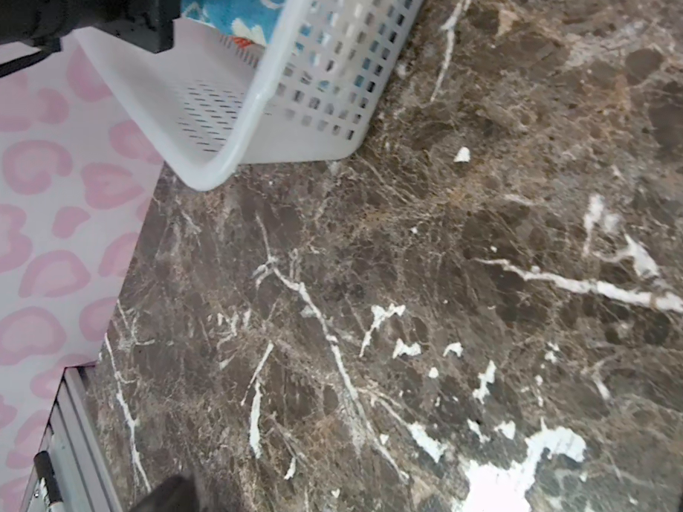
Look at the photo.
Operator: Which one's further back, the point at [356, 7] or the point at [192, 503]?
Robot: The point at [356, 7]
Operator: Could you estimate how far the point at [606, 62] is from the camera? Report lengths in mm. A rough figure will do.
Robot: Around 216 millimeters
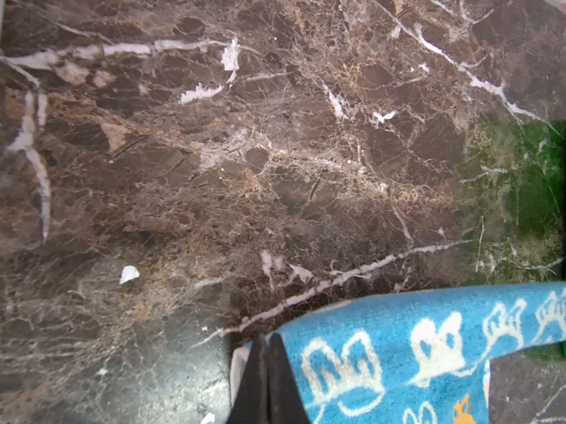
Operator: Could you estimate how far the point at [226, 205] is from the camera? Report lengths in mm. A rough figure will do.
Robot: Around 155 millimeters
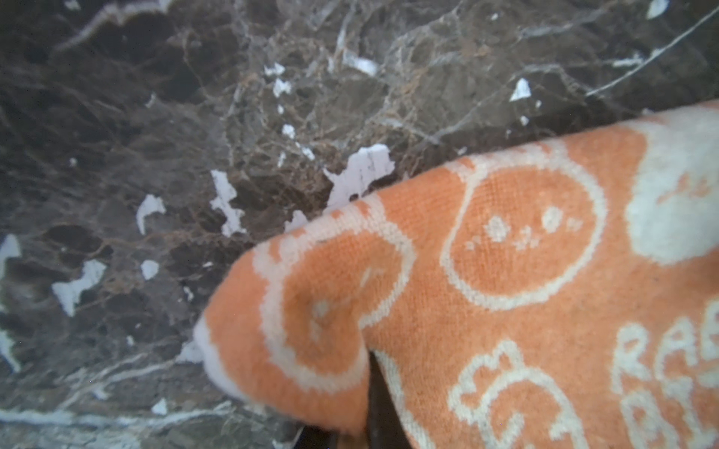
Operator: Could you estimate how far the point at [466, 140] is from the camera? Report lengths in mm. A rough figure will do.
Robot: Around 87 millimeters
